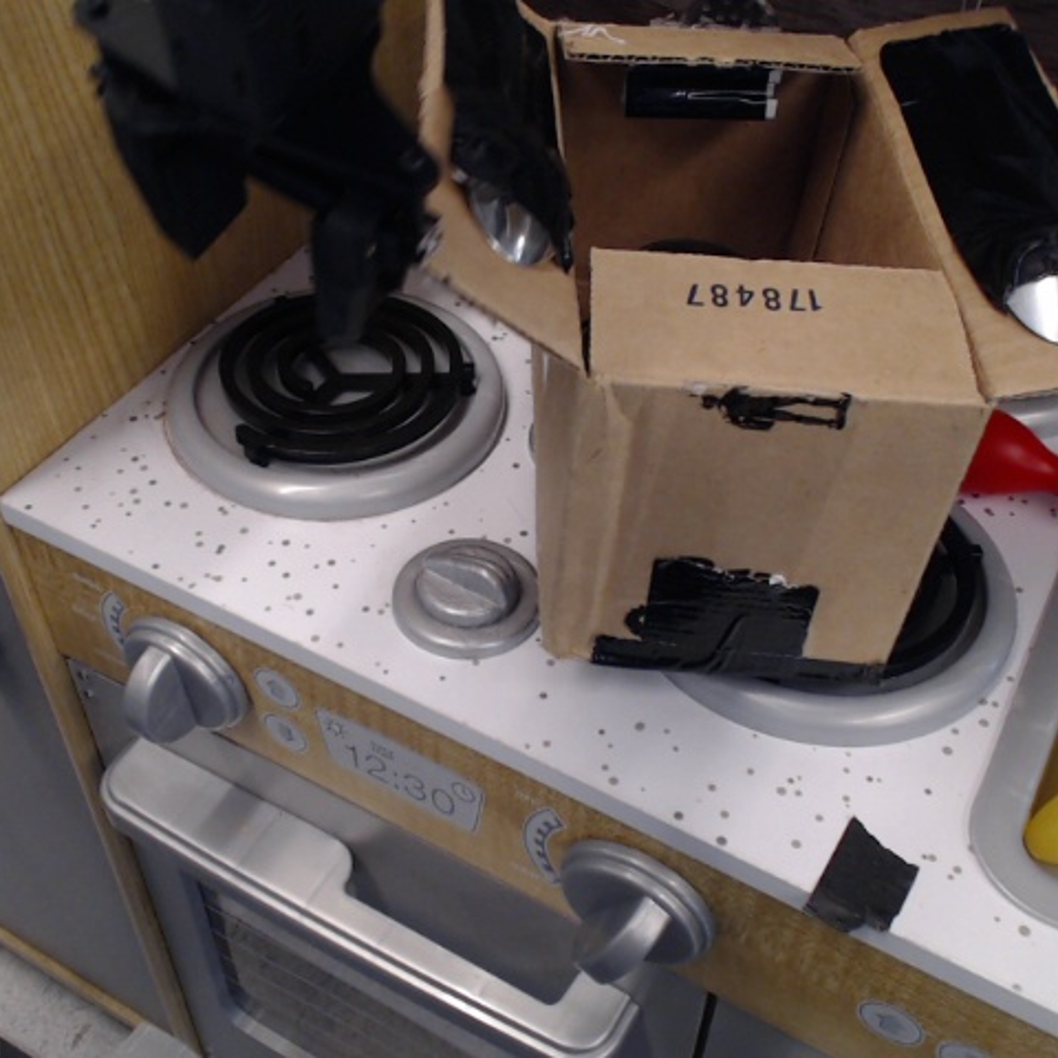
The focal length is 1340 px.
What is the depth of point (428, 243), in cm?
32.0
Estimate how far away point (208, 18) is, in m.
0.281
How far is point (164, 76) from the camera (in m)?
0.314
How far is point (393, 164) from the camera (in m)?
0.302
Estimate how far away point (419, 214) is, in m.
0.312
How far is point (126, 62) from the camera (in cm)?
31.9
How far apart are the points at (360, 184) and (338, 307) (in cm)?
3.7
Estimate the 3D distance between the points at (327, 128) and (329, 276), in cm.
3.7
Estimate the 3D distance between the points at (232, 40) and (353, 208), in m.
0.047
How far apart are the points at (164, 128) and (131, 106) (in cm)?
0.9
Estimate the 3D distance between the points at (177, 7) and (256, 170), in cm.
5.1
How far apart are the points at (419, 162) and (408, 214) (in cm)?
1.3
